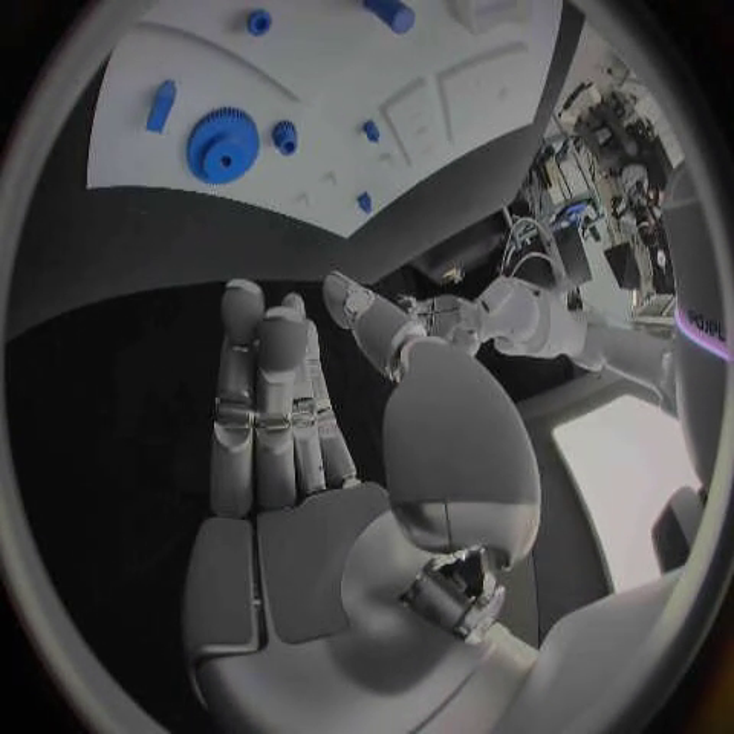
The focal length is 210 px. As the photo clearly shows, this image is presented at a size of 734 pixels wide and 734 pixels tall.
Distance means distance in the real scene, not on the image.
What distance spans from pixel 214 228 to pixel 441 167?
34.9 centimetres

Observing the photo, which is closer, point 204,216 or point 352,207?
point 204,216

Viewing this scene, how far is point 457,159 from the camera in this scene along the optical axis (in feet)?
0.86

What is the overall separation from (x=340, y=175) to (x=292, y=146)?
0.344ft

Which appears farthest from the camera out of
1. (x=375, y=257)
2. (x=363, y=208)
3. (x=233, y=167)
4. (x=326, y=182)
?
(x=375, y=257)

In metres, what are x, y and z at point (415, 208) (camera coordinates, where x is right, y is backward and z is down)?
(0.117, -0.395, -0.279)

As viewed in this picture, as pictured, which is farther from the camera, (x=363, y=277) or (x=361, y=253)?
(x=363, y=277)

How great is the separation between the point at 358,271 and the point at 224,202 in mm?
504

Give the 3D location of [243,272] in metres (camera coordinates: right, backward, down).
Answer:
(-0.216, -0.326, -0.138)

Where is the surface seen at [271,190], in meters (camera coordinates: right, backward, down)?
(-0.106, -0.194, -0.166)

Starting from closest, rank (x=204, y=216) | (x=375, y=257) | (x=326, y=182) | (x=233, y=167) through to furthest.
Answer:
1. (x=233, y=167)
2. (x=204, y=216)
3. (x=326, y=182)
4. (x=375, y=257)

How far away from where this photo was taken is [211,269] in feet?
0.86

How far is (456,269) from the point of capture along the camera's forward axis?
5.492 feet

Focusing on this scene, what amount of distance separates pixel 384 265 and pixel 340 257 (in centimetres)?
26.4

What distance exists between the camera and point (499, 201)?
46.4cm

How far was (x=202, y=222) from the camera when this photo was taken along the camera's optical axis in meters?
0.18

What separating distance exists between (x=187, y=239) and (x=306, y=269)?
293 mm

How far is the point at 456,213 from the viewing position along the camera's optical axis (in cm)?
48.0

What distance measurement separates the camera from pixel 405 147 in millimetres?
206

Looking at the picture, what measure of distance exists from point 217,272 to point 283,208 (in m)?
0.15

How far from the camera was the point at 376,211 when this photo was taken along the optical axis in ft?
1.12

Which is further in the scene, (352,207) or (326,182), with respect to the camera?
(352,207)

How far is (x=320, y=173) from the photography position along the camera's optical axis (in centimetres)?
20.7
